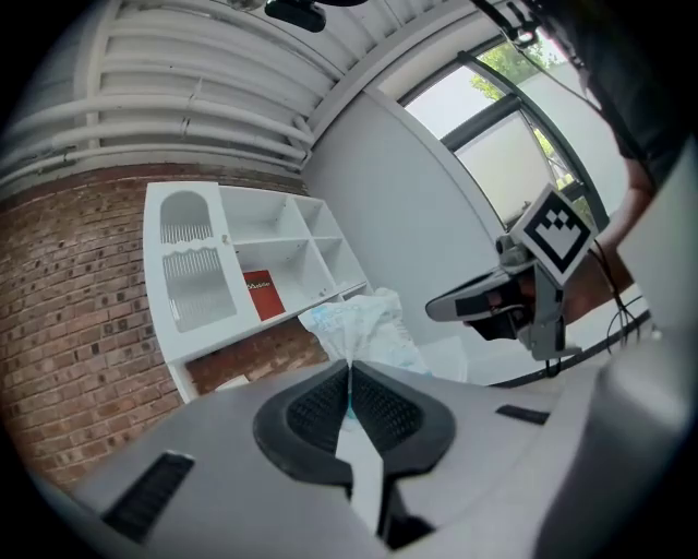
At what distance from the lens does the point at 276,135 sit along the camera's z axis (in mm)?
1235

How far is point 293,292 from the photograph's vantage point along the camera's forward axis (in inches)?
36.31

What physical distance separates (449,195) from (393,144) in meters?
0.606

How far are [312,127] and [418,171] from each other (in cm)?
119.7

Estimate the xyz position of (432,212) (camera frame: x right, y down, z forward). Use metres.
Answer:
(0.573, -0.458, 1.017)

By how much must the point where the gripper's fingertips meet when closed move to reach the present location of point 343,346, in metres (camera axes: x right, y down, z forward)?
(-0.012, -0.004, 0.004)

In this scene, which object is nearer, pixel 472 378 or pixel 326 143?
pixel 472 378

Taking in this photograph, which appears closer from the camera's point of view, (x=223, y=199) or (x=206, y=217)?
(x=206, y=217)

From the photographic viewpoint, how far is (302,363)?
84.3cm

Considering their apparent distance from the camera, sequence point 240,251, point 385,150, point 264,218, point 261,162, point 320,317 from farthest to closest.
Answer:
point 261,162 → point 385,150 → point 264,218 → point 240,251 → point 320,317

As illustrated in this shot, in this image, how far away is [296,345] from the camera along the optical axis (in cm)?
86.4

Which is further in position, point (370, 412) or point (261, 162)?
point (261, 162)

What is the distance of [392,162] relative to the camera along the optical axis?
3.579ft

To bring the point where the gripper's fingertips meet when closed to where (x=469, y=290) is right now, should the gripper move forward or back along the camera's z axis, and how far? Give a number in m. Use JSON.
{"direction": "forward", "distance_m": 0.038}

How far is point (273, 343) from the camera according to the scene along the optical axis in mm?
784

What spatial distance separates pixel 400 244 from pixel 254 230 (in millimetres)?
1007

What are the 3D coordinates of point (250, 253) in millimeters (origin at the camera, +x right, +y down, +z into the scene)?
(-447, -114, 679)

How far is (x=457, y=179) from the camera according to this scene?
865 millimetres

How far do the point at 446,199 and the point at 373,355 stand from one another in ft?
3.916

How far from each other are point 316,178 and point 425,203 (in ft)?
3.758

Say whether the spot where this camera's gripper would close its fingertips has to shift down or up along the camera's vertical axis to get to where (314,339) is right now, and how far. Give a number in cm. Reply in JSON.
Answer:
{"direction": "down", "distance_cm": 31.3}

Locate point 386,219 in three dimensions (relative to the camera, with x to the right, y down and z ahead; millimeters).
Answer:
(292, -458, 1219)

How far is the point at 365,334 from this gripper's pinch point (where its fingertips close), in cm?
1.7

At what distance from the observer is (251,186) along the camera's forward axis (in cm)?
113.8

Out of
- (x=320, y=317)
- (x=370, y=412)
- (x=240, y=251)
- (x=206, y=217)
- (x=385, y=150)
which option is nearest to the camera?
(x=370, y=412)

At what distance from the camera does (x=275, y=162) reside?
1.264 metres

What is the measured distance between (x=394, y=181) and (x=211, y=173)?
1.412m
